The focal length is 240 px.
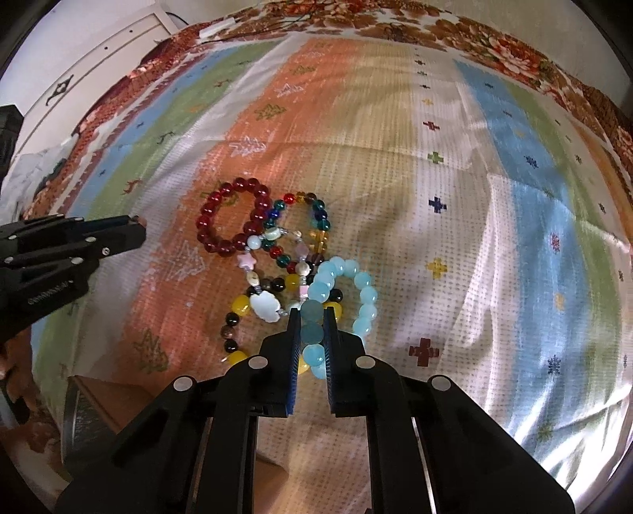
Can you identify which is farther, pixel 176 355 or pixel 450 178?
pixel 450 178

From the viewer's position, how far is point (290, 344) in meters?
0.09

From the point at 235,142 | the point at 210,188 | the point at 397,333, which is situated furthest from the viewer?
the point at 235,142

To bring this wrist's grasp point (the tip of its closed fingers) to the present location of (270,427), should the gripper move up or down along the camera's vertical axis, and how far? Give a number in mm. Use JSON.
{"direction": "down", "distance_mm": 68}

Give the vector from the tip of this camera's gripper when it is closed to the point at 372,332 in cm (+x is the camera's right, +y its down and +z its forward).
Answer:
(3.4, 1.0, 1.7)

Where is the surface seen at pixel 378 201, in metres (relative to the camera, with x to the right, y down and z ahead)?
(0.049, -0.046, 0.185)

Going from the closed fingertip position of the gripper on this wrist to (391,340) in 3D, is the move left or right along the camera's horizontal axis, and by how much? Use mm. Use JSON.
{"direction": "right", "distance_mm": 47}

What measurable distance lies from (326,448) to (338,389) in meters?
0.09

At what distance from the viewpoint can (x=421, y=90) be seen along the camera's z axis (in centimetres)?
25.6

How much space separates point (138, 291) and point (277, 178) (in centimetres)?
16.2

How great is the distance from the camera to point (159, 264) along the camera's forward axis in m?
0.18

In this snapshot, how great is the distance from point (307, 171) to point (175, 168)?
0.510 ft

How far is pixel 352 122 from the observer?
22.9cm

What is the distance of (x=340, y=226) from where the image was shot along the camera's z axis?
180 mm

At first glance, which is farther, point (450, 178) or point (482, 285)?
point (450, 178)

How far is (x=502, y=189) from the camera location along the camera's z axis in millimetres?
176

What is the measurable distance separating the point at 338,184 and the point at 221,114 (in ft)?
0.69

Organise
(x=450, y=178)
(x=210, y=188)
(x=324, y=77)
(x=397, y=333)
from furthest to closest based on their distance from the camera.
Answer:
(x=324, y=77)
(x=210, y=188)
(x=450, y=178)
(x=397, y=333)

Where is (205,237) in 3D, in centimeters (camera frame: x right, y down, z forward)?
(-9.1, -1.8, 18.5)

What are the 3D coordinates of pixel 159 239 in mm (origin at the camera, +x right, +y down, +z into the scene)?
(-144, -18, 191)

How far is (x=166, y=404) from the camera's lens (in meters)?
0.05

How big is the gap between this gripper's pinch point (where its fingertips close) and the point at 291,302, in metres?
0.03

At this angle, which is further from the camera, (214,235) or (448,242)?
(214,235)

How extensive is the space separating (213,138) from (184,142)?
0.04 metres

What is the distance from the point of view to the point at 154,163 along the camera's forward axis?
239 mm

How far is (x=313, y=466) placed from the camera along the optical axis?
10.9 centimetres

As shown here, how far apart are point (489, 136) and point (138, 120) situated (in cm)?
57.0
